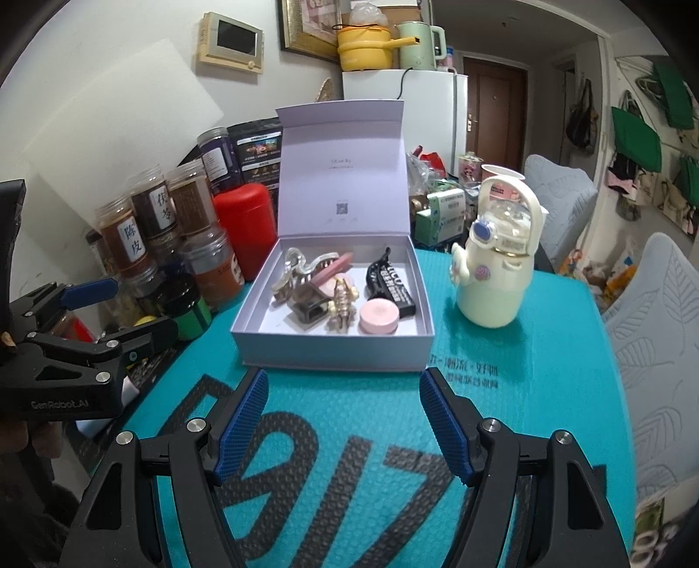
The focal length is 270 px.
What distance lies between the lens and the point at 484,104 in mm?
2570

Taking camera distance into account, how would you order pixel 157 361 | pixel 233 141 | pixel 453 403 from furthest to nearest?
pixel 233 141, pixel 157 361, pixel 453 403

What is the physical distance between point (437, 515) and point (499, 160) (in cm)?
413.3

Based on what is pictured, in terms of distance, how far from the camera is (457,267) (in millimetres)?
308

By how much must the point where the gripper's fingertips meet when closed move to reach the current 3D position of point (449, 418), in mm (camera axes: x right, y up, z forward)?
(35, -5, -48)

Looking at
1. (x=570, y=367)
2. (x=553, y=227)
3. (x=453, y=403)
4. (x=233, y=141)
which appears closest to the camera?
(x=453, y=403)

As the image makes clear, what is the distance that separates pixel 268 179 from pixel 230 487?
484 millimetres

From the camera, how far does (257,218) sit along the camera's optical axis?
393 millimetres

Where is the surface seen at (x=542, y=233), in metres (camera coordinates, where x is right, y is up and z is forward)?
(0.539, 0.174, 0.570)

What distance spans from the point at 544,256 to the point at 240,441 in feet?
2.212

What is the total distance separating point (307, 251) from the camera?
0.450 metres

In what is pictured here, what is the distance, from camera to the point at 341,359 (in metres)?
0.286

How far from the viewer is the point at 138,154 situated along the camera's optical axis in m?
0.278

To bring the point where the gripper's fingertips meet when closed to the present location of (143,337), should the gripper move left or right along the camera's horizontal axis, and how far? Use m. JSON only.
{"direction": "left", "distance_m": 0.109}

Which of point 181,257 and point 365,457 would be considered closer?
point 365,457

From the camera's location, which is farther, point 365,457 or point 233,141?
point 233,141

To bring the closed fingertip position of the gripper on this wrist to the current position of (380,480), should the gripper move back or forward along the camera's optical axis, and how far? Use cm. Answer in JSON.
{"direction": "forward", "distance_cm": 6.9}

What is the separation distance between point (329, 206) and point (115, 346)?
0.386 metres

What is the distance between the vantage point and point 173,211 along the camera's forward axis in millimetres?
328

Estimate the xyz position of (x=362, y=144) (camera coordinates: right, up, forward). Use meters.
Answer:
(0.032, 0.267, 0.414)

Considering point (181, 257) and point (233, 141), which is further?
point (233, 141)

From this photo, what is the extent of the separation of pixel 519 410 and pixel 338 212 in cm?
38.6

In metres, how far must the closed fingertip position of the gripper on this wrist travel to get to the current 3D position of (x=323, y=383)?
0.169

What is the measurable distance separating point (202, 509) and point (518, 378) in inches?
13.05

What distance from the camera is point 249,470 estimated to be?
0.206 meters

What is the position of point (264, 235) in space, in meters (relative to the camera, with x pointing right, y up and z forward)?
(-0.130, 0.101, 0.414)

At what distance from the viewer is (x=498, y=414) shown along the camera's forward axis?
23.3 cm
